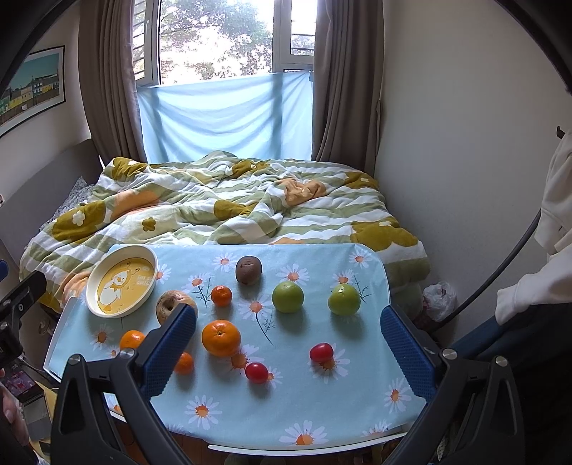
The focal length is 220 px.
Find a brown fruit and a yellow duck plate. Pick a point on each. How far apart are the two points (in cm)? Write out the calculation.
Brown fruit: at (248, 269), depth ≈ 39.7 cm
Yellow duck plate: at (122, 281), depth ≈ 38.7 cm
Difference in the image plane ≈ 30.0 cm
Depth difference = 39.7 - 38.7 = 1.0 cm
Distance = sqrt(difference in the image plane^2 + depth difference^2) = sqrt(30.0^2 + 1.0^2) = 30.0 cm
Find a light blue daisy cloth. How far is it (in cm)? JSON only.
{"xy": [304, 404], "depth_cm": 24.9}
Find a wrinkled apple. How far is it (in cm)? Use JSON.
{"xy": [168, 304], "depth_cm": 30.4}
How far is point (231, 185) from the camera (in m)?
1.12
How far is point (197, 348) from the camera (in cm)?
30.8
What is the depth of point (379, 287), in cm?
38.7
